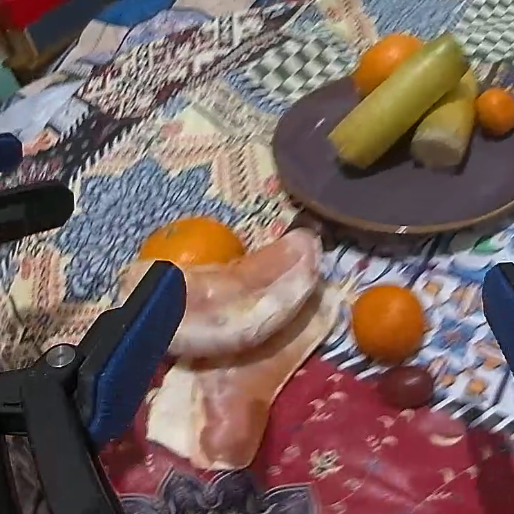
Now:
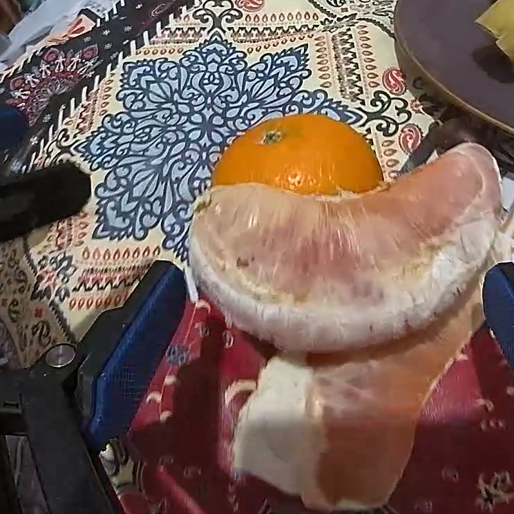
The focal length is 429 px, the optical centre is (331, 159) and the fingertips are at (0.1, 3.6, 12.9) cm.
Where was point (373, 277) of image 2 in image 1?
[220, 312]
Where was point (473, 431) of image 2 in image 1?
[308, 421]
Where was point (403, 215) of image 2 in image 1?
[243, 276]
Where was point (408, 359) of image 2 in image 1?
[257, 368]
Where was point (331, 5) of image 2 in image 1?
[232, 128]
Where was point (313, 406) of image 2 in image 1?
[196, 396]
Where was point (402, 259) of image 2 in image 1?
[238, 302]
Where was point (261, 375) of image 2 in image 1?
[165, 377]
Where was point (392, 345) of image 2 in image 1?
[239, 356]
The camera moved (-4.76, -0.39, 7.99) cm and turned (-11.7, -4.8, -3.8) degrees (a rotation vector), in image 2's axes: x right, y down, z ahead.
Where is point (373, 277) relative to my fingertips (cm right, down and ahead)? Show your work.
In image 1: (220, 312)
Lens distortion: too large to triangulate
Depth by eye ≈ 10.9 cm
Right of the camera = (x - centre x) · depth / focal length = (373 - 331) · 10.9 / 429 = 1.1 cm
Down from the camera = (y - centre y) · depth / focal length = (277 - 159) · 10.9 / 429 = 3.0 cm
Offset = (right, down, depth) - fingertips = (1.1, 3.0, 10.9) - (0.1, 3.6, 12.9) = (1.0, -0.6, -2.0) cm
Between the fingers? maybe
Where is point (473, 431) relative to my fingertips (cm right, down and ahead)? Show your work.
In image 1: (308, 421)
Lens distortion: too large to triangulate
Depth by eye ≈ 10.9 cm
Right of the camera ≈ 4.4 cm
Down from the camera ≈ 8.5 cm
Offset = (right, down, depth) - fingertips = (4.4, 8.5, 10.9) - (0.1, 3.6, 12.9) = (4.3, 4.9, -2.0) cm
Between the fingers? no
